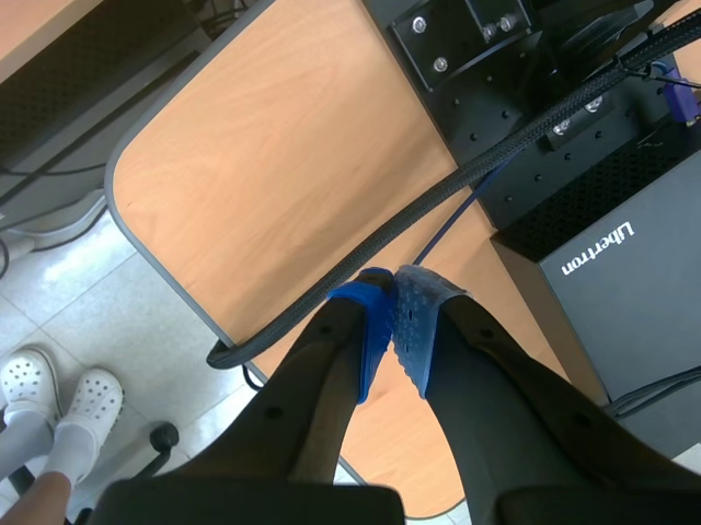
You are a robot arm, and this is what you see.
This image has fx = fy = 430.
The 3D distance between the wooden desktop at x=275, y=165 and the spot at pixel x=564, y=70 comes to 21.2 cm.
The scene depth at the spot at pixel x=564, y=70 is 28.4 cm.
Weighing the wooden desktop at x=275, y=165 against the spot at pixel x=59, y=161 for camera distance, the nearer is the wooden desktop at x=275, y=165.
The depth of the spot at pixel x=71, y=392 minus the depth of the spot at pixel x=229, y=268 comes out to 80.0 cm.
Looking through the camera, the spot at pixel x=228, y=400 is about 123.4 cm away.
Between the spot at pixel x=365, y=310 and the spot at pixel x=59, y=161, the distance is 59.8 cm.
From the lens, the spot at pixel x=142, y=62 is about 45.6 cm away.
